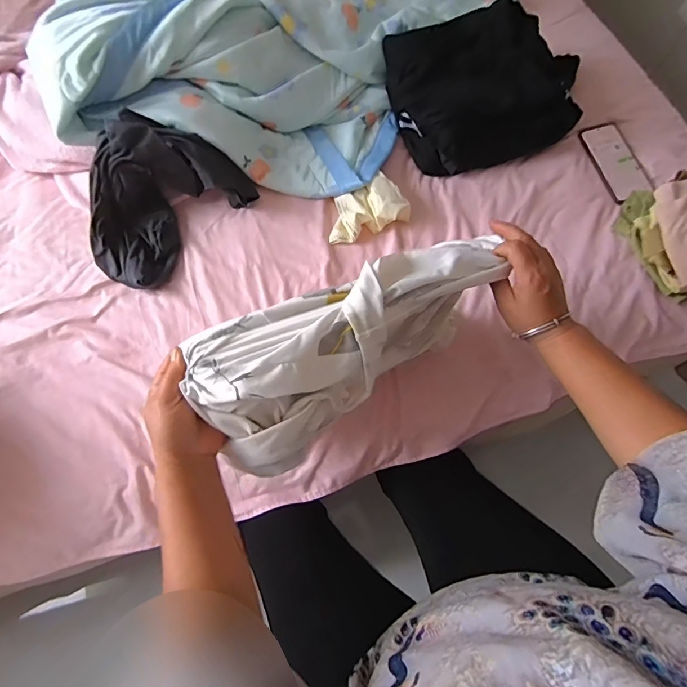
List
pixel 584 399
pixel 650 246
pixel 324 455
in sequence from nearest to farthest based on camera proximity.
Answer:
pixel 584 399 → pixel 324 455 → pixel 650 246

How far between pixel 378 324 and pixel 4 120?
73.5cm

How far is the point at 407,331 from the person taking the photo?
53.4 cm

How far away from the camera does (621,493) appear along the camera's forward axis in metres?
0.394

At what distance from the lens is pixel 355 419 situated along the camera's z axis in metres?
0.621

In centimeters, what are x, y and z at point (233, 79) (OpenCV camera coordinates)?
(-17.5, -42.3, 70.8)

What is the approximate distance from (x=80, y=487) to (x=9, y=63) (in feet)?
2.358

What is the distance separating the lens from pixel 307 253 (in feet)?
2.331

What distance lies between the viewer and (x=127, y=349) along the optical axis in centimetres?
65.4

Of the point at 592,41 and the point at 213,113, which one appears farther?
the point at 592,41

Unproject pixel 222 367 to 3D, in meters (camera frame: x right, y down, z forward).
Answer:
(-0.111, 0.022, 0.404)

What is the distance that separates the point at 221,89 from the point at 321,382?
0.557 meters

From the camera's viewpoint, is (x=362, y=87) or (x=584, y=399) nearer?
(x=584, y=399)

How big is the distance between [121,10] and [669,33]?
1540mm

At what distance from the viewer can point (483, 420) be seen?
63.4 centimetres

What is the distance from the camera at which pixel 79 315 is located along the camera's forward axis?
67.0 cm

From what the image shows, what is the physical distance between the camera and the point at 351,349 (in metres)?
0.431

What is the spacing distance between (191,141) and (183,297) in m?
0.234

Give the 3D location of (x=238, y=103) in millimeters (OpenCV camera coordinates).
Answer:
(-172, -393, 723)

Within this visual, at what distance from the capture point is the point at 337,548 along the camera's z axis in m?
0.632

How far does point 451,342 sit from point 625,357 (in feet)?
0.940

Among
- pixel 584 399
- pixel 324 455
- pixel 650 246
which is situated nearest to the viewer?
pixel 584 399

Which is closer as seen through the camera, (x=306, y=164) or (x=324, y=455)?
(x=324, y=455)
